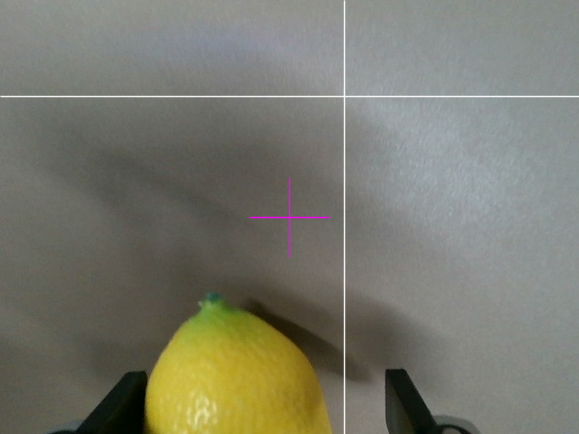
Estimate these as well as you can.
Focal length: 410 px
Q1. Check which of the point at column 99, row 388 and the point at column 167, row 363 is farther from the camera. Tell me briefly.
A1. The point at column 99, row 388, I'd say.

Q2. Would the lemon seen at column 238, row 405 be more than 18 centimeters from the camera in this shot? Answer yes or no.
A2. No

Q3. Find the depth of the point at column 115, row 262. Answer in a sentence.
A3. The point at column 115, row 262 sits about 16.0 centimeters away.

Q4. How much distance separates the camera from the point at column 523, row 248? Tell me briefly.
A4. Roughly 14.5 centimeters.

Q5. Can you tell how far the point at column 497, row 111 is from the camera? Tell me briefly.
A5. 13.8 centimeters.

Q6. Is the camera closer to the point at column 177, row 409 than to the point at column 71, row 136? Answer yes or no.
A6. Yes

